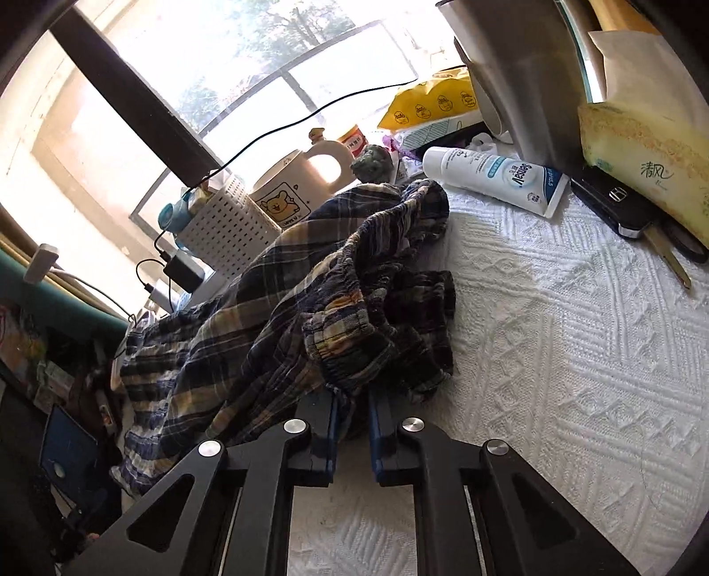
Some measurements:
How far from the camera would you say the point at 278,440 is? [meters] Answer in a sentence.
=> It's 0.07m away.
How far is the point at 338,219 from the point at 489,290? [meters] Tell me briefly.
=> About 0.10m.
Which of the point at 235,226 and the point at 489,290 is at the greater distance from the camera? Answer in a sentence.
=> The point at 235,226 is the farther one.
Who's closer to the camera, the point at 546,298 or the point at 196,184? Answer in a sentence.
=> That would be the point at 546,298.
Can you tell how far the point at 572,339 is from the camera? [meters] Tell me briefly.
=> About 0.10m.
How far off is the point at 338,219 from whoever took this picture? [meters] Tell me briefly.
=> Around 0.16m.
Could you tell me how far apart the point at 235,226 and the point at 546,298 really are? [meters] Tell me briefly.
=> Best guess: 0.32m.
